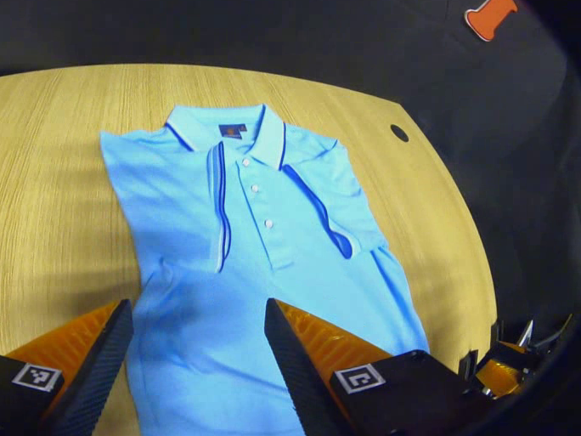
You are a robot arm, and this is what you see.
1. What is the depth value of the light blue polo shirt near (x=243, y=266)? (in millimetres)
268 millimetres
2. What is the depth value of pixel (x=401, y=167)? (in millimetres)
515 millimetres
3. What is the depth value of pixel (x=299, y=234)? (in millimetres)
319 millimetres
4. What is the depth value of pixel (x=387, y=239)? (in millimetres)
392 millimetres
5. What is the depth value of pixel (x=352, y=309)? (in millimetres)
306 millimetres
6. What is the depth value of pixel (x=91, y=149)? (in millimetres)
250 millimetres
